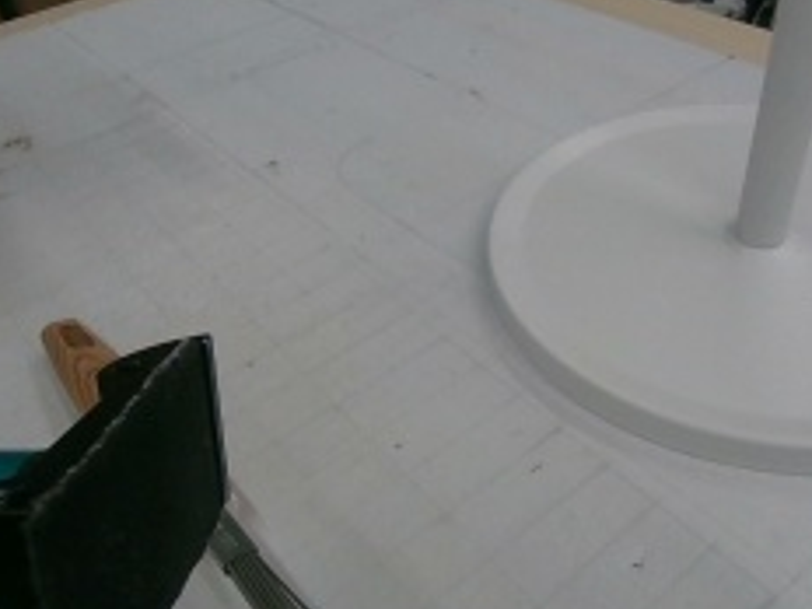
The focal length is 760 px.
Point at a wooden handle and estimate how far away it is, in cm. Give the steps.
Position in the image: (78, 351)
Edge pixels: (58, 377), (97, 337)
Size in pixels = sqrt((97 - 58)^2 + (377 - 337)^2) = 56 px
Real size ≈ 1.9 cm
Depth = focal length * real size / size in pixels = 760 * 1.9 / 56 = 25.8 cm
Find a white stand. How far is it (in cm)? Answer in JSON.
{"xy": [691, 330], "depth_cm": 25.3}
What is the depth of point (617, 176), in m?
0.324
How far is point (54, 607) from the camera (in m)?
0.063
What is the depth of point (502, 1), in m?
0.513
